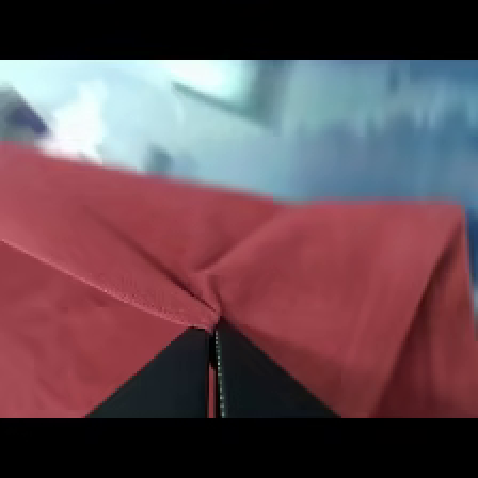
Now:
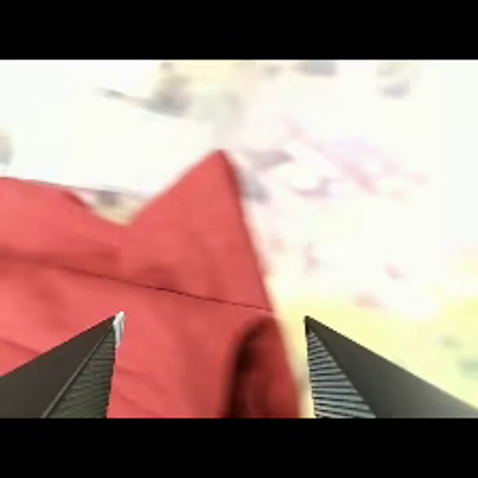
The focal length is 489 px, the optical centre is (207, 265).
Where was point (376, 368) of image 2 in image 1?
on the gripper
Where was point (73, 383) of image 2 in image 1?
on the gripper
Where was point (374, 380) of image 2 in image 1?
on the gripper
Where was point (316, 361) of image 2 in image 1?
on the gripper
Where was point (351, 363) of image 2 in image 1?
on the gripper
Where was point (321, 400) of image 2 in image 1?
on the gripper
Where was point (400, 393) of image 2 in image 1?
on the gripper
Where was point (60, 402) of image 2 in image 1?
on the gripper
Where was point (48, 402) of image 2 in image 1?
on the gripper
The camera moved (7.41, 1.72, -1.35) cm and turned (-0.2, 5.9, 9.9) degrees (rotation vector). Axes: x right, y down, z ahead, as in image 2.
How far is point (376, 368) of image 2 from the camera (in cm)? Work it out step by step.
Match in image 1: it moves with the camera, so can't triangulate
Depth by eye ≈ 12.7 cm
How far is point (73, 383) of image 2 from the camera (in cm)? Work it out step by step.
Match in image 1: it moves with the camera, so can't triangulate
Depth by eye ≈ 12.7 cm
